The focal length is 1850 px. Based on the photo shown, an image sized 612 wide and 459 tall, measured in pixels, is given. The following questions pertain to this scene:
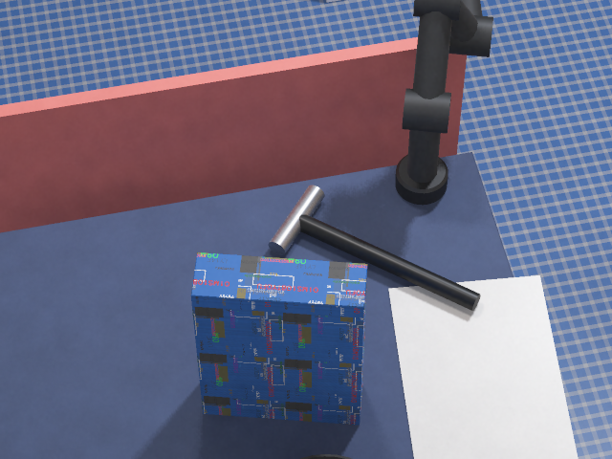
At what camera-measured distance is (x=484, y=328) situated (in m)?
2.455

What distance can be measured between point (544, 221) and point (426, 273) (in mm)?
1243

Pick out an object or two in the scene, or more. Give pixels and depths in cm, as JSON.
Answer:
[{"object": "hammer", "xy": [363, 251], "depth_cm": 249.9}]

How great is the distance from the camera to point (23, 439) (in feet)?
7.757

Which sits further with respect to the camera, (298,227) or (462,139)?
(462,139)

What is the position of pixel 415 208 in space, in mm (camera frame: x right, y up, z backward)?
(152, 29, -2570)

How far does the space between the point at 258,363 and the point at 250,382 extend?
49 mm

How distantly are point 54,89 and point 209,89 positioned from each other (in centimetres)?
139.1

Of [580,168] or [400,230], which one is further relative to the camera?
[580,168]

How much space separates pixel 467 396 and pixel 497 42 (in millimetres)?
1679

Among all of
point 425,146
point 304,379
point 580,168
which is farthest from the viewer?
point 580,168

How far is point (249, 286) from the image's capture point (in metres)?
2.162

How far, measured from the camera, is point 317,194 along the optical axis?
2553 millimetres

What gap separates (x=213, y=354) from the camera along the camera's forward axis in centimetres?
225.9

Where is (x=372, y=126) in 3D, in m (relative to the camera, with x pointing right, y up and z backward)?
(0.097, 0.149, -2.691)

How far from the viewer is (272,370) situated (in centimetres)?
227.9

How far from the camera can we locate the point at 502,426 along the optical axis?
2.369 meters

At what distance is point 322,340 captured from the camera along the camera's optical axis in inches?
87.12
